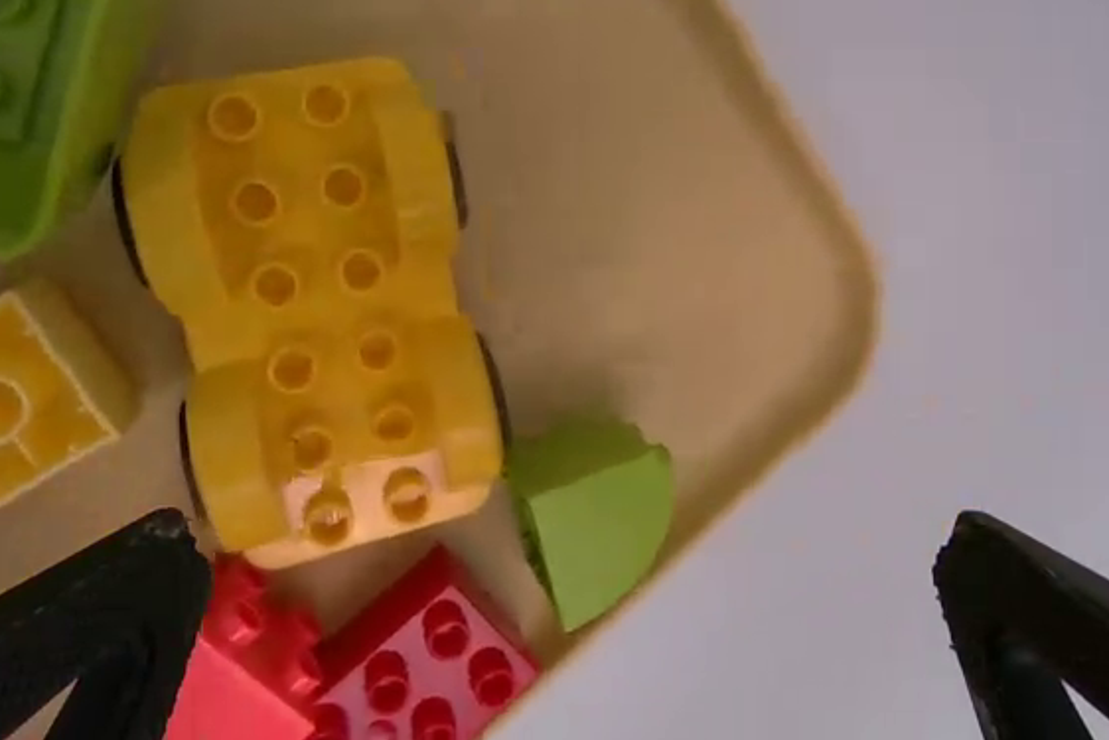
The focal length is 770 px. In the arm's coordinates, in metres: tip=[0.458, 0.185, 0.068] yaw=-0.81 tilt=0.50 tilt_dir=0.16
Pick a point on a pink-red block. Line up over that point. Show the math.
Pink-red block: pixel (431, 662)
Going straight down, the gripper lands at: (480, 438)
Error right in the picture ~ -0.009 m
Error up in the picture ~ -0.054 m
Picture right, in the arm's axes = (cos(yaw), sin(yaw)) = (cos(-0.81), sin(-0.81)) = (0.689, -0.724)
Picture up, in the arm's axes = (-sin(yaw), cos(yaw)) = (0.724, 0.689)
Move = error right * picture right + error up * picture up = -0.009 * (0.689, -0.724) + (-0.054) * (0.724, 0.689) = (-0.045, -0.031) m
New position = tip + move = (0.458, 0.185) + (-0.045, -0.031) = (0.413, 0.154) m
Distance to move = sqrt((-0.045)**2 + (-0.031)**2) = 0.055 m
Lined up before the move (within 0.02 m)? 0.055 >= 0.02, so no
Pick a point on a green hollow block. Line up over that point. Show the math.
Green hollow block: pixel (592, 486)
Going straight down, the gripper lands at: (480, 438)
Error right in the picture ~ 0.024 m
Error up in the picture ~ -0.014 m
Picture right, in the arm's axes = (cos(yaw), sin(yaw)) = (cos(-0.81), sin(-0.81)) = (0.689, -0.724)
Picture up, in the arm's axes = (-sin(yaw), cos(yaw)) = (0.724, 0.689)
Move = error right * picture right + error up * picture up = 0.024 * (0.689, -0.724) + (-0.014) * (0.724, 0.689) = (0.006, -0.027) m
New position = tip + move = (0.458, 0.185) + (0.006, -0.027) = (0.464, 0.158) m
Distance to move = sqrt(0.006**2 + (-0.027)**2) = 0.028 m
Lined up before the move (within 0.02 m)? 0.028 >= 0.02, so no
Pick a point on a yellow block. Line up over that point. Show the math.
Yellow block: pixel (22, 391)
Going straight down, the gripper lands at: (480, 438)
Error right in the picture ~ -0.081 m
Error up in the picture ~ 0.012 m
Picture right, in the arm's axes = (cos(yaw), sin(yaw)) = (cos(-0.81), sin(-0.81)) = (0.689, -0.724)
Picture up, in the arm's axes = (-sin(yaw), cos(yaw)) = (0.724, 0.689)
Move = error right * picture right + error up * picture up = -0.081 * (0.689, -0.724) + 0.012 * (0.724, 0.689) = (-0.047, 0.067) m
New position = tip + move = (0.458, 0.185) + (-0.047, 0.067) = (0.411, 0.252) m
Distance to move = sqrt((-0.047)**2 + 0.067**2) = 0.082 m
Lined up before the move (within 0.02 m)? 0.082 >= 0.02, so no
